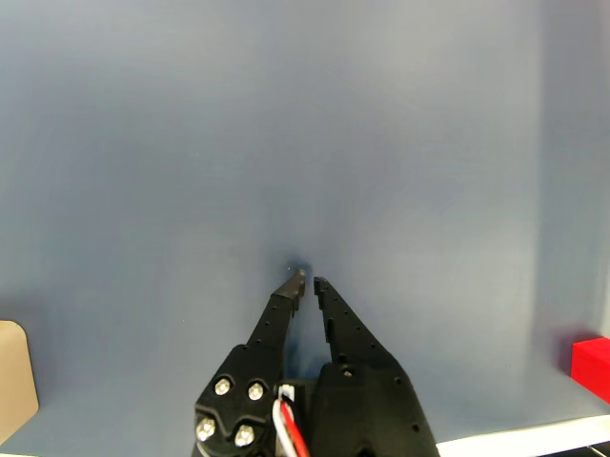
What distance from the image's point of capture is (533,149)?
15.4 centimetres

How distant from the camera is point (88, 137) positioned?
0.15 meters

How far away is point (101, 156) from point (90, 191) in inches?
0.92

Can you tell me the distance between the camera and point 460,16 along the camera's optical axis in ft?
0.49

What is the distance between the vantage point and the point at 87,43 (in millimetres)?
144

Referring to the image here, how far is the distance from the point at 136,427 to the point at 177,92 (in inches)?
8.79

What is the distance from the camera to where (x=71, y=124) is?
14.5 centimetres

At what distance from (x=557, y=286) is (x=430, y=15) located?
0.663 feet

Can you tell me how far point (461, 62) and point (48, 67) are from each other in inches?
10.42

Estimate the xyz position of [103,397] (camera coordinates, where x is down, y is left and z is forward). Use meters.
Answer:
(0.113, 0.131, 0.155)

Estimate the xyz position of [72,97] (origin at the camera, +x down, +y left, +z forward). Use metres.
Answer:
(-0.082, 0.141, 0.144)

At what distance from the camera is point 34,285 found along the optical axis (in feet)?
0.49

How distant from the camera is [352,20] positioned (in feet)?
0.48

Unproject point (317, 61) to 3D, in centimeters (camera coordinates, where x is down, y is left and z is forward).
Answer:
(-10.6, -1.3, 14.8)

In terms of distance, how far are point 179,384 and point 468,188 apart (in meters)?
0.23

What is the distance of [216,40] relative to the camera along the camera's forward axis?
146mm

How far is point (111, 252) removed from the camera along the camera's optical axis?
0.15 metres

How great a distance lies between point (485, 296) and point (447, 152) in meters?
0.10
